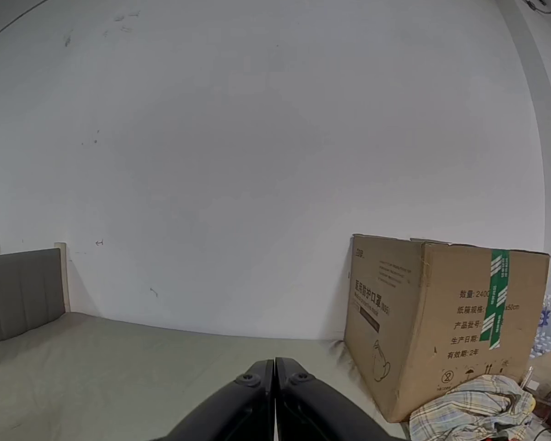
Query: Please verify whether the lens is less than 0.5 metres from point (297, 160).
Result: no
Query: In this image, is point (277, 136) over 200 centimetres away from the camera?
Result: no
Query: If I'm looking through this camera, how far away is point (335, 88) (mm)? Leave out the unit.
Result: 1160
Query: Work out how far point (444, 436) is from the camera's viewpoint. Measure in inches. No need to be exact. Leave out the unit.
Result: 15
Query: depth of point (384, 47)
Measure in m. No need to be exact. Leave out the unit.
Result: 1.16
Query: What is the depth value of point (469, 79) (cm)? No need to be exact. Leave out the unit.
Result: 115
